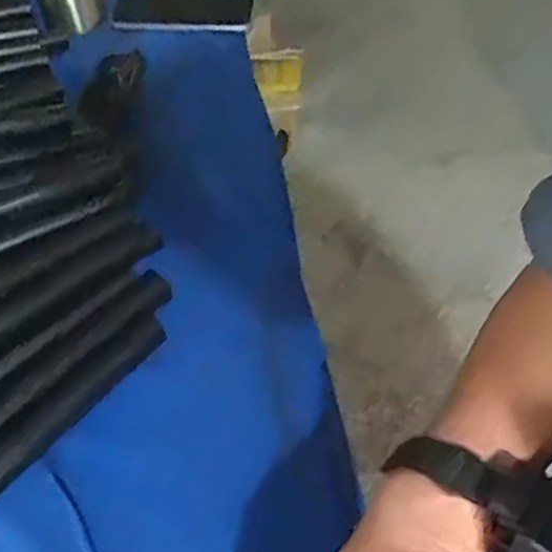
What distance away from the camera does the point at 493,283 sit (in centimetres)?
148.0

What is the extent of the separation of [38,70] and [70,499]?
41.9cm

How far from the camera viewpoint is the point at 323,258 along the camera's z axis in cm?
179.5

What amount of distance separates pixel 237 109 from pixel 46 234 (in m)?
0.268

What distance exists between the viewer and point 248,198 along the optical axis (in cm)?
63.6

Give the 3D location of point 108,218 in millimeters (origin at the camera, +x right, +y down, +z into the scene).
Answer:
(-140, -47, 564)

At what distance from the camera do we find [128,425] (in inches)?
18.93

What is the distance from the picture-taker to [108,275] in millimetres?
544

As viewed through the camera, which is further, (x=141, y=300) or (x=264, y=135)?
(x=264, y=135)

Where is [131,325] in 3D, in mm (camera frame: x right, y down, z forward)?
(-114, 39, 530)

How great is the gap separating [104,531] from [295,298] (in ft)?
0.839

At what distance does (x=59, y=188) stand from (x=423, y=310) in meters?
1.051

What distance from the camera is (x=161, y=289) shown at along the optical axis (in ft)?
1.808

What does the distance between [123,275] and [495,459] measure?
0.311 m

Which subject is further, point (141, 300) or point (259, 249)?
point (259, 249)

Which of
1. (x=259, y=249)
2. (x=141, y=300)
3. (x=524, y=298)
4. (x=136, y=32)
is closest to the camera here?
(x=524, y=298)

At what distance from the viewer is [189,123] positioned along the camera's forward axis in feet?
2.291

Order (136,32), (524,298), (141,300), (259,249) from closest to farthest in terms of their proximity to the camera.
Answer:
(524,298), (141,300), (259,249), (136,32)

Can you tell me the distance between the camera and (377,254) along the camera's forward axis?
173.2 cm

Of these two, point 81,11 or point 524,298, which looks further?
point 81,11

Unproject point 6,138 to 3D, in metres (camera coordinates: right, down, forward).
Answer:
(-0.237, -0.121, 0.590)

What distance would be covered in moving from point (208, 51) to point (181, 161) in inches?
8.37

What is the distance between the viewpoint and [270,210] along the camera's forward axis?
0.643 m
